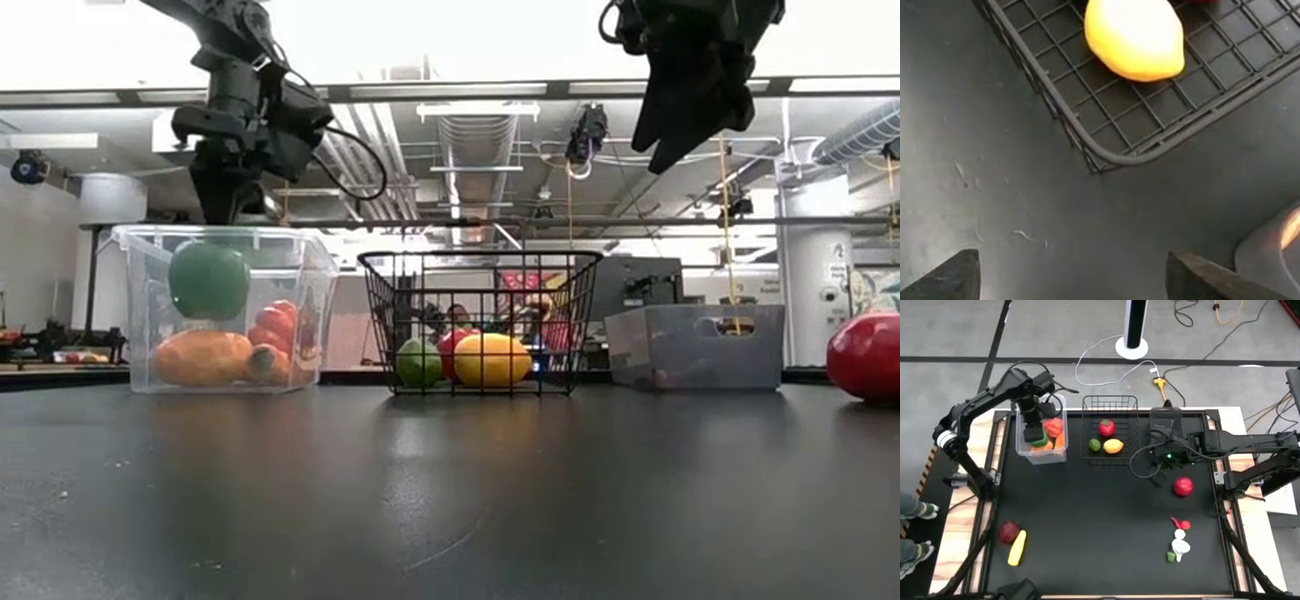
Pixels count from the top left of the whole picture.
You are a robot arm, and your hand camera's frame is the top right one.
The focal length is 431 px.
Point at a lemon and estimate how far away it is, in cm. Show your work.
Location: (1136, 28)
Endpoints: (1084, 29), (1182, 29)
Apparent size = 1182 − 1084 = 98 px
True size ≈ 6.5 cm
Distance = focal length × true size ÷ apparent size = 431 × 6.5 ÷ 98 = 28.6 cm
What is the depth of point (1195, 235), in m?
0.300
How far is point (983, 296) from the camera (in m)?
0.297
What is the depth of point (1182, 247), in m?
0.299
